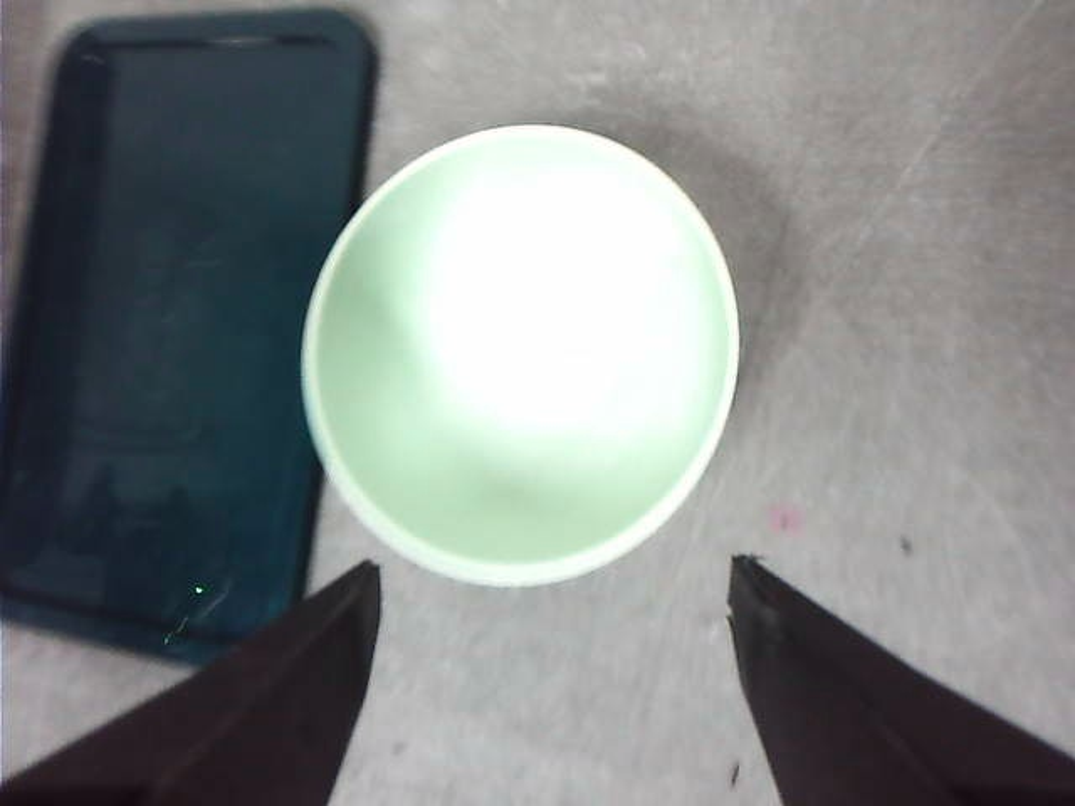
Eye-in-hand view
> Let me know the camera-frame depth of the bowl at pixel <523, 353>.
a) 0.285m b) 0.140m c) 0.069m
a) 0.285m
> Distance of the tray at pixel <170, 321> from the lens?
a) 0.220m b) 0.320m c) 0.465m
b) 0.320m
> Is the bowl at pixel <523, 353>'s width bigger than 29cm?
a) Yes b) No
b) No
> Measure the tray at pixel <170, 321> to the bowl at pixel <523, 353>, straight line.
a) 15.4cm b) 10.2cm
a) 15.4cm
